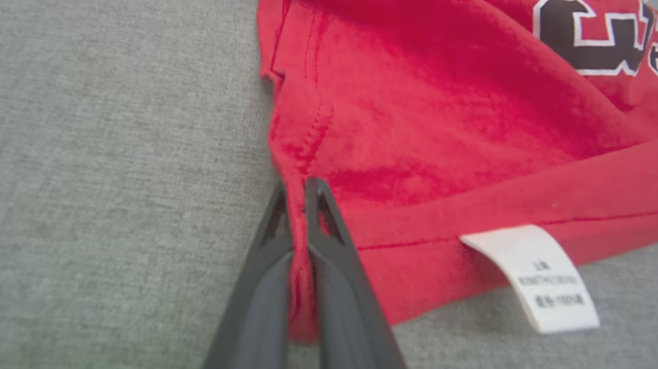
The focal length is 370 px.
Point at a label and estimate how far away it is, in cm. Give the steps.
Pixel: (526, 253)
Edges: (499, 229), (582, 329)
Size in the image = sqrt((582 - 499)**2 + (329 - 229)**2) = 130 px
Real size ~ 3.4 cm
Depth = focal length * real size / size in the image = 370 * 3.4 / 130 = 9.7 cm
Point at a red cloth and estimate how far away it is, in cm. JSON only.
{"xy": [470, 127], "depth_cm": 15.3}
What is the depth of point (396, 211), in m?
0.118
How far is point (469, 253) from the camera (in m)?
0.112
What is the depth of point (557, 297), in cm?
9.0
